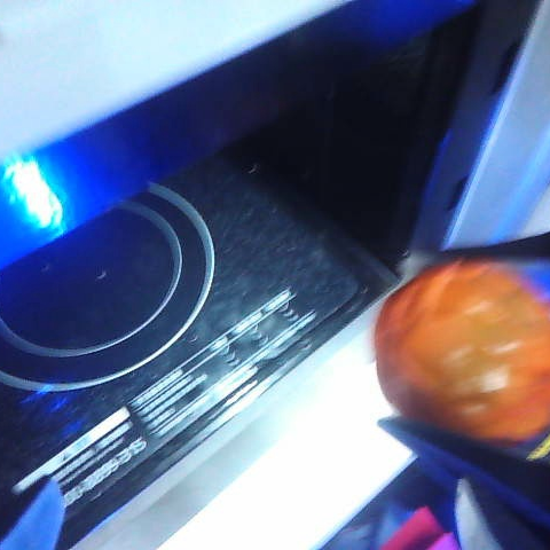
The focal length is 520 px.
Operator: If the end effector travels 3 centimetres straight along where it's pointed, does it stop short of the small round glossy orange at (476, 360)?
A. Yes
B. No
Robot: A.
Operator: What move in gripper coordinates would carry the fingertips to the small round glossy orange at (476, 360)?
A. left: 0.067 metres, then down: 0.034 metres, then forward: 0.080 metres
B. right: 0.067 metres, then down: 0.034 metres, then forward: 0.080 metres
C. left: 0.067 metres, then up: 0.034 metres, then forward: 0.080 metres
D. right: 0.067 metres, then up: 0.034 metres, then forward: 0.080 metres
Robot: B.
